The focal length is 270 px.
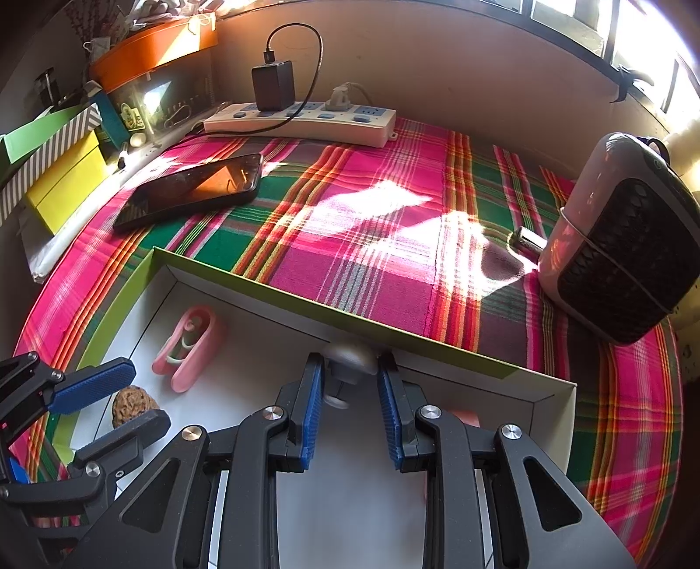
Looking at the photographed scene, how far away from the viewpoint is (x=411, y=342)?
107 millimetres

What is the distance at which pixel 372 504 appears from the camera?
94 mm

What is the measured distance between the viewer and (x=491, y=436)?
0.219 feet

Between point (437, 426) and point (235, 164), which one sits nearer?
point (437, 426)

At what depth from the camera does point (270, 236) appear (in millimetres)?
179

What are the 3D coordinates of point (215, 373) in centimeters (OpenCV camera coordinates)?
(-7.0, 4.2, 12.6)

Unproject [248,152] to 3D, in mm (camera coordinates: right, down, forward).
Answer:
(-112, -158, 259)

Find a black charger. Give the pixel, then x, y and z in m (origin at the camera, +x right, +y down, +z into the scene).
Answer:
[271,84], at (-0.090, -0.247, 0.238)

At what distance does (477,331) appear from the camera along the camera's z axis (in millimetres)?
143

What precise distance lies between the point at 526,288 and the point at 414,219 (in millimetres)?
97

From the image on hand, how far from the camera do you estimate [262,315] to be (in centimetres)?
13.9

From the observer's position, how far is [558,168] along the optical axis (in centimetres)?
28.5

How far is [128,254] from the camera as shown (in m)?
0.174

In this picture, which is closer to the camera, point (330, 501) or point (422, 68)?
point (330, 501)

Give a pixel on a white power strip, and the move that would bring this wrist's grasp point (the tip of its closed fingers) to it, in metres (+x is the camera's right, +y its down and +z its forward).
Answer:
(302,120), offset (-0.052, -0.229, 0.124)

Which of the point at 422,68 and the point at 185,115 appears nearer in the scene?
the point at 422,68

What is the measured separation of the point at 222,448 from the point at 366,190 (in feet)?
0.664

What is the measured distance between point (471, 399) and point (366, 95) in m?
0.389

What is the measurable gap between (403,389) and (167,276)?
0.503ft
